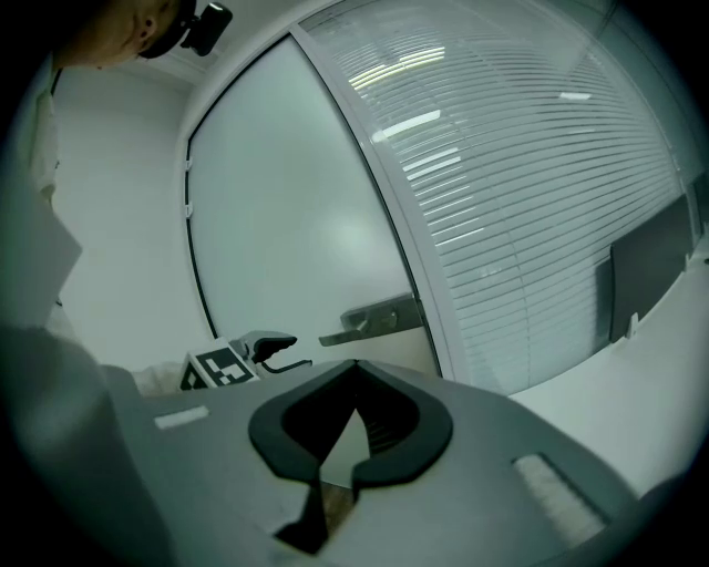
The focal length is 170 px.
<question>Camera-to-handle at pixel column 377, row 320 range?</question>
<answer>0.337 meters</answer>
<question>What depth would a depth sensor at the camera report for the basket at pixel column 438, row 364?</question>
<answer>I can't spot any basket.</answer>
<question>Give the depth of pixel column 283, row 163 relative to the camera.</question>
<answer>0.385 meters</answer>
